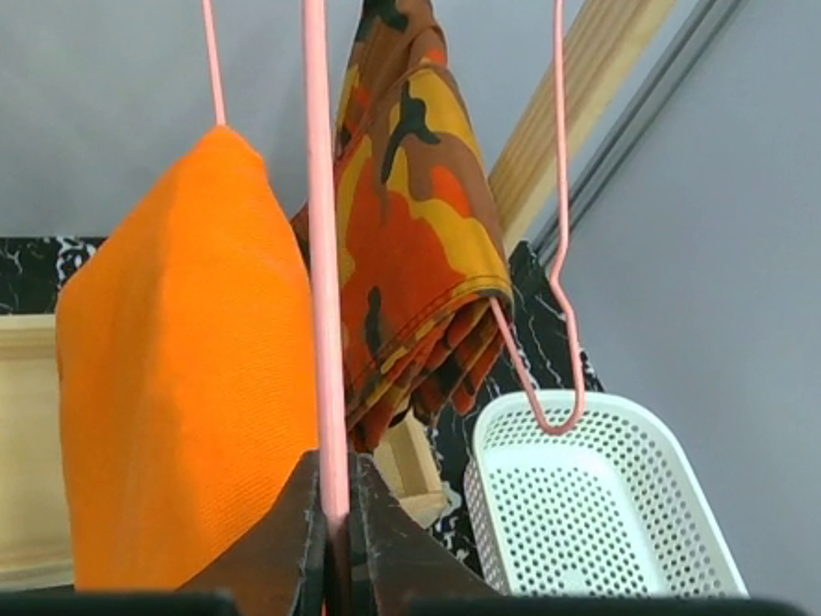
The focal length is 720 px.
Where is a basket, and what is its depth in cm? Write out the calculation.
Location: (596, 511)
Opposite edges: (466, 493), (703, 496)
Apparent size = sqrt((703 - 466)**2 + (496 - 493)**2) = 237 px
Actual size ~ 23.8 cm
Depth = focal length * actual size / apparent size = 720 * 23.8 / 237 = 72.3 cm
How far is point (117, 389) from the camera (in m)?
0.248
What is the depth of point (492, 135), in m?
0.813
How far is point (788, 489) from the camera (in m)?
0.702
